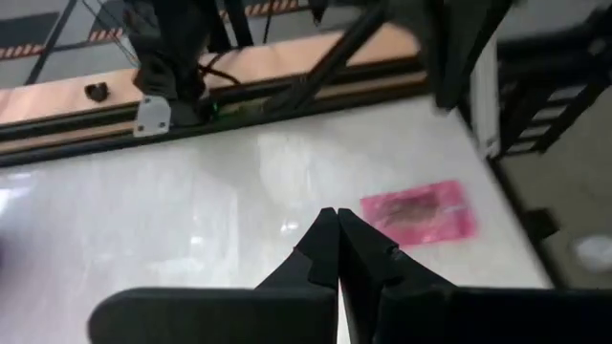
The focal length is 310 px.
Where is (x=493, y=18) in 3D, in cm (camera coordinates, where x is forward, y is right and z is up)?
(17.3, 10.5, 8.9)

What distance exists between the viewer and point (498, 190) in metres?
0.336

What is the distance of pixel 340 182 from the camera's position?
0.366 metres

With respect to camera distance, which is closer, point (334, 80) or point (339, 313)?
point (339, 313)

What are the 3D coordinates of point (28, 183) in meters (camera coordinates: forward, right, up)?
(0.428, -0.392, -0.013)

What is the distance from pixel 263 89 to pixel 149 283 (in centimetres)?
28.3

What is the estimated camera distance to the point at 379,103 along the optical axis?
42.1 cm

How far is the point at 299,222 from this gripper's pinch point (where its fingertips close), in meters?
0.241

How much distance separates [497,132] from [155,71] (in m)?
0.397

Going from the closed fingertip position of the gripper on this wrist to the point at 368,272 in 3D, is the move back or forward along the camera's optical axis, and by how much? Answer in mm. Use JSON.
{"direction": "back", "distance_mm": 43}

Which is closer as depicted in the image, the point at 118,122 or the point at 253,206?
the point at 253,206

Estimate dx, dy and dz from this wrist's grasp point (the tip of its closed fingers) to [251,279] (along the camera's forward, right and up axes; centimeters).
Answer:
(21.1, -7.0, -8.9)

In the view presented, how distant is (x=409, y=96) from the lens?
0.417m

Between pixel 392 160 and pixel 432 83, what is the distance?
0.175 metres

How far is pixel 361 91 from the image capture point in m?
0.424

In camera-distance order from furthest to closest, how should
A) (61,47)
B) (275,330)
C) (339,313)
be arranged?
(61,47) > (339,313) > (275,330)

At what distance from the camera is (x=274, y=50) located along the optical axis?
0.503 m

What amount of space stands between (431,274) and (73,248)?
17.18 inches

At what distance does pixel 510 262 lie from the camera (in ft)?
0.977

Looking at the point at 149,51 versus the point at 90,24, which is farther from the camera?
the point at 90,24

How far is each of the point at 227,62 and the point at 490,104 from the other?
0.386 meters

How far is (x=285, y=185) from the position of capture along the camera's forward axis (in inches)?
14.72

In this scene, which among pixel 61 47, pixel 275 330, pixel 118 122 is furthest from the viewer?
pixel 61 47

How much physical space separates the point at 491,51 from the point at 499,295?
393mm

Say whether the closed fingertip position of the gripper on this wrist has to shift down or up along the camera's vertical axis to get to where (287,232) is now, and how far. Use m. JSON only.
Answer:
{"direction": "down", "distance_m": 0.045}

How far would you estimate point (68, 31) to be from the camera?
7.471ft

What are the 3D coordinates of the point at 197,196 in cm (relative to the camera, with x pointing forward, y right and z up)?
(38.2, -13.7, -2.6)
